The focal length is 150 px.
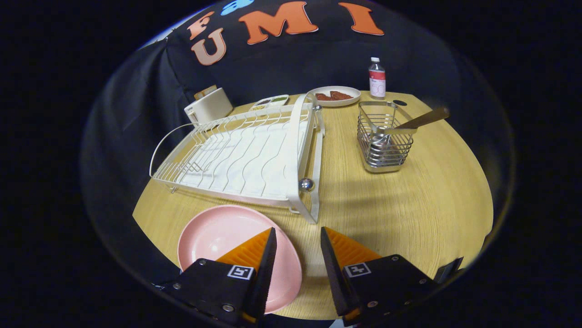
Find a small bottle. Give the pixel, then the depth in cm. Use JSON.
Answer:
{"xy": [377, 78], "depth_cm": 33.7}

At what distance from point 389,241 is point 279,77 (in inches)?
30.57

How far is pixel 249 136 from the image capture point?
0.369 m

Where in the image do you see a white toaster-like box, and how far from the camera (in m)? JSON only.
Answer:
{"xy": [209, 107], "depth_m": 0.470}

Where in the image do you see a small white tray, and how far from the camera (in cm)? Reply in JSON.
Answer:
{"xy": [270, 102], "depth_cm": 53.2}

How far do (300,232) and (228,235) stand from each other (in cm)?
11.0

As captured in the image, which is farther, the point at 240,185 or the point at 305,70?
the point at 305,70

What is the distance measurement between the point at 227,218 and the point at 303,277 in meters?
0.149

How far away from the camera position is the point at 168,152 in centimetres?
72.7

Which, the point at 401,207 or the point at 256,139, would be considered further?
the point at 256,139

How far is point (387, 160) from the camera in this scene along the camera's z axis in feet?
0.626

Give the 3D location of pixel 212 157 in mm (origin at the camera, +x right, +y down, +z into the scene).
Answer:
(-220, -37, 352)

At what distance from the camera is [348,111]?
381mm

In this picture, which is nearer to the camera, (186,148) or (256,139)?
(256,139)

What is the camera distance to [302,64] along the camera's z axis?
0.499 meters

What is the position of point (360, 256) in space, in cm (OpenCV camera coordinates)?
(4.6, 7.0, 8.1)

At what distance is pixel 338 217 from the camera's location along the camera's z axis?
0.188m

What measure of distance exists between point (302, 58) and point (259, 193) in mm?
655

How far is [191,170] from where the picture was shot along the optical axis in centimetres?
33.9

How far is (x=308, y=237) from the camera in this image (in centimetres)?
17.7
